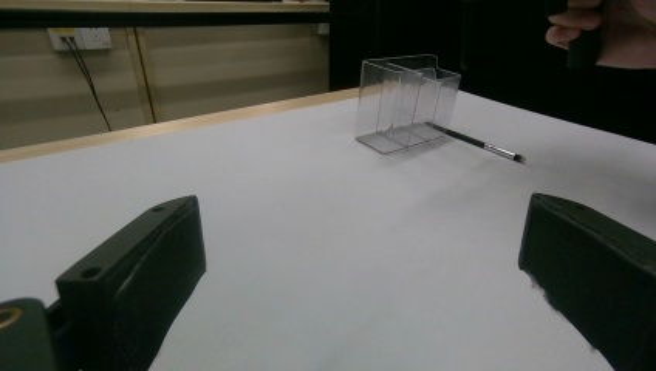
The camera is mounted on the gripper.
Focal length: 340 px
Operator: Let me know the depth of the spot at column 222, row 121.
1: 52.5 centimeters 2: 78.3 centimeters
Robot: 1
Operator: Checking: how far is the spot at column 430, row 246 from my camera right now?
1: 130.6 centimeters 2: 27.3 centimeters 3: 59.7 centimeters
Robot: 2
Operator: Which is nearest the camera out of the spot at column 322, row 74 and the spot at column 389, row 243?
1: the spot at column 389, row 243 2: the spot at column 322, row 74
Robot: 1
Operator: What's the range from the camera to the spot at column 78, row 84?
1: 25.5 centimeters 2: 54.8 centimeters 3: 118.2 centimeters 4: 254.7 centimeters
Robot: 3
